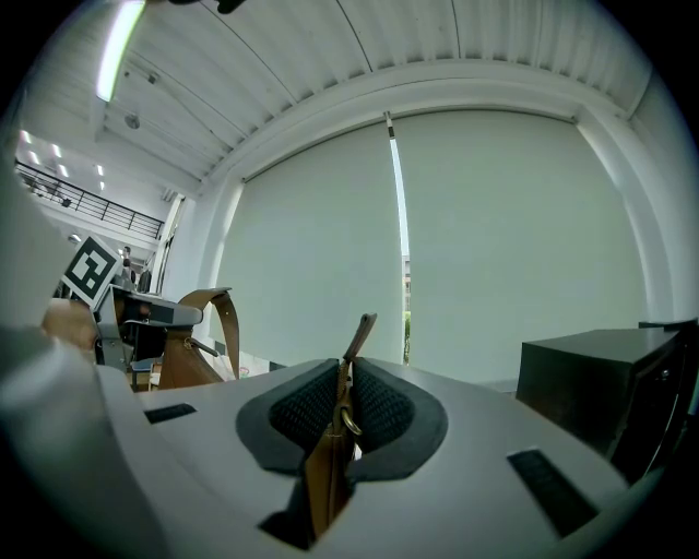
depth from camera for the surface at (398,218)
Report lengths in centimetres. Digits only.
80.4
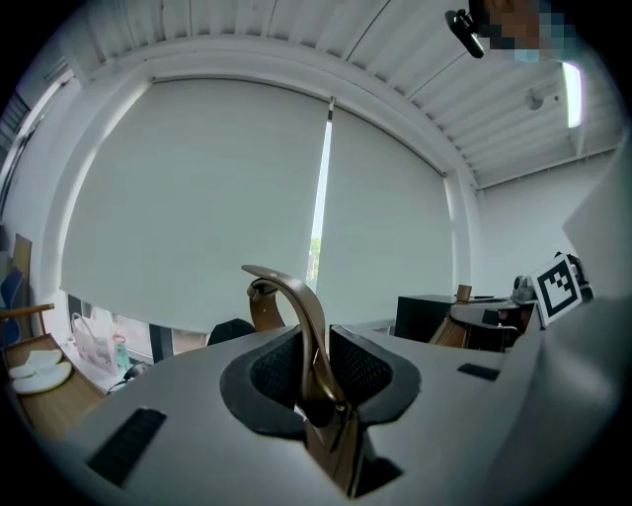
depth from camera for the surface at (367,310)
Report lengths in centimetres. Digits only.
86.8
